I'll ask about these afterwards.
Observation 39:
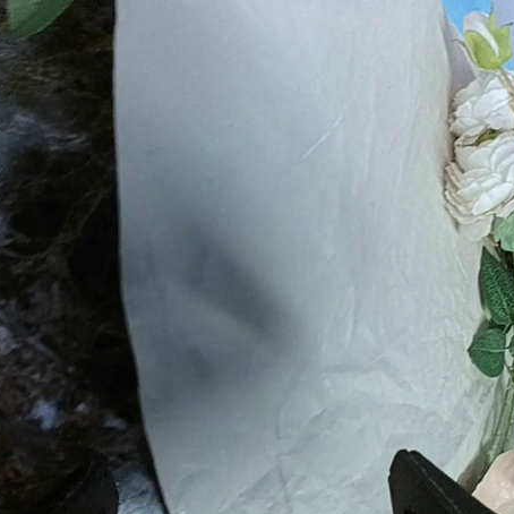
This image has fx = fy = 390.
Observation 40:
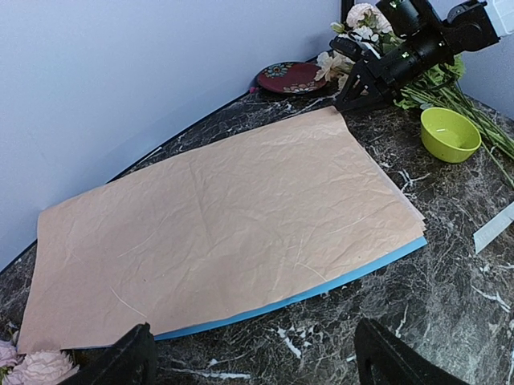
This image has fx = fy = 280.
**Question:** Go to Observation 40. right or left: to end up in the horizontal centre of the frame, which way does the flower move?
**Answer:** Right.

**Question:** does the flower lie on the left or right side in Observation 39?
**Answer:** Right.

